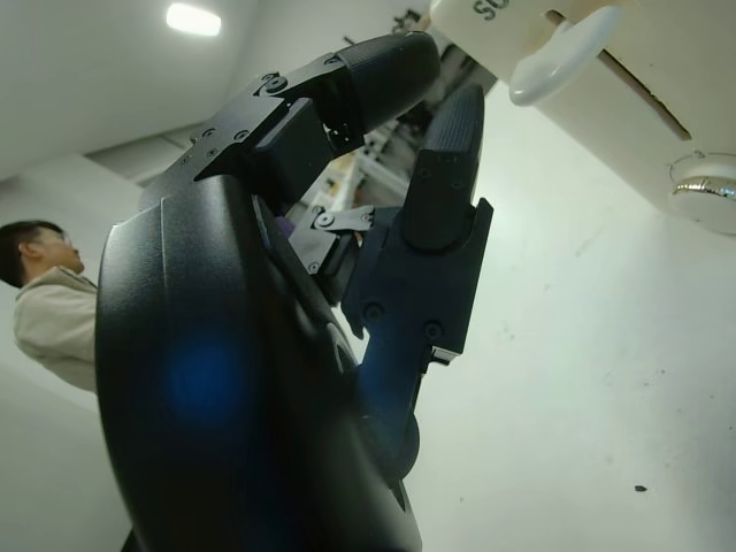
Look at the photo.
> Which one is more distant from the lens: the lever at pixel <564, 56> or pixel <177, 73>?
A: the lever at pixel <564, 56>
B: pixel <177, 73>
B
> Which one is more distant from the lens: pixel <668, 50> or pixel <31, 483>?
A: pixel <31, 483>
B: pixel <668, 50>
A
> Which one is more distant from the lens: pixel <81, 442> or pixel <454, 286>?
A: pixel <454, 286>
B: pixel <81, 442>
B
> Which one is more distant from the lens: pixel <178, 62> or pixel <635, 458>?
A: pixel <178, 62>
B: pixel <635, 458>
A
> How far is the lever at pixel <564, 56> located from pixel <635, 458>?
A: 15.3 in
B: 7.3 in
B
> Not the pixel distance, the real one: how far is pixel <454, 286> from pixel <31, 483>?
A: 113.9 in
B: 226.3 in
A
> Straight-line distance, pixel <177, 73> to pixel <668, 50>?
A: 156.4 in
B: 459.6 in
C: 787.9 in
D: 268.1 in
A
